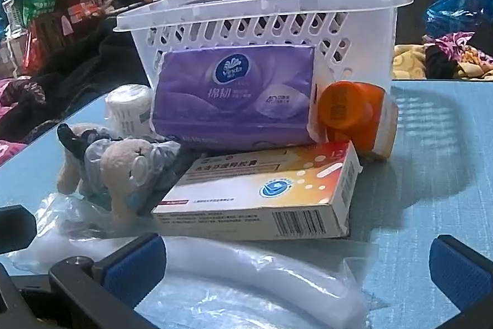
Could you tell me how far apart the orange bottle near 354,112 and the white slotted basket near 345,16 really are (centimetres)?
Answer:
8.4
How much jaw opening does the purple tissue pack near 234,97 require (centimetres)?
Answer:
7.1
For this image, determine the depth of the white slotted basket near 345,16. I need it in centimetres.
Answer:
30.6
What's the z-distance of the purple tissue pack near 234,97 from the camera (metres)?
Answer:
0.274
